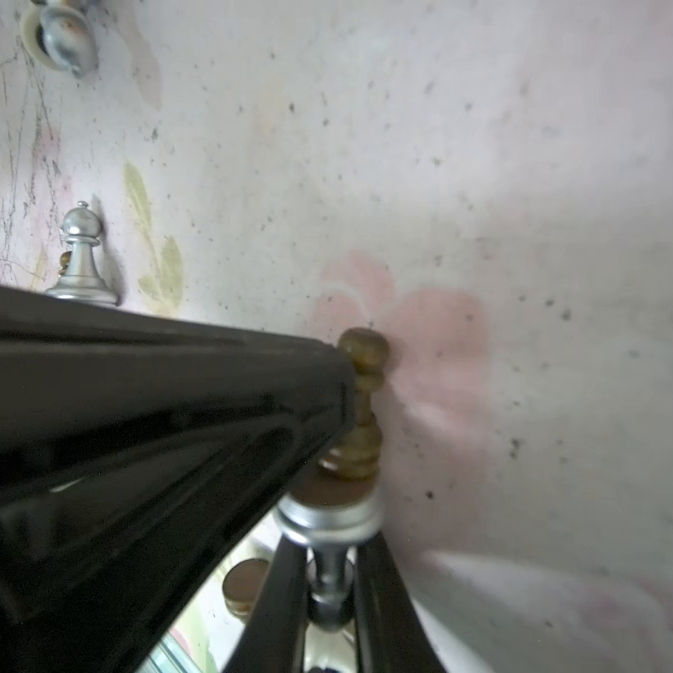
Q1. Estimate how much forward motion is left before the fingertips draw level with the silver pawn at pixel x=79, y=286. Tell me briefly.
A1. Around 7.7 centimeters forward.

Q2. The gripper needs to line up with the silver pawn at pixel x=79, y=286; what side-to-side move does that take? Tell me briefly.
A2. Looks like 9.8 centimeters left.

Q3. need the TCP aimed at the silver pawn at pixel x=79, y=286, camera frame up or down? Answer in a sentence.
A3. Nudge it up.

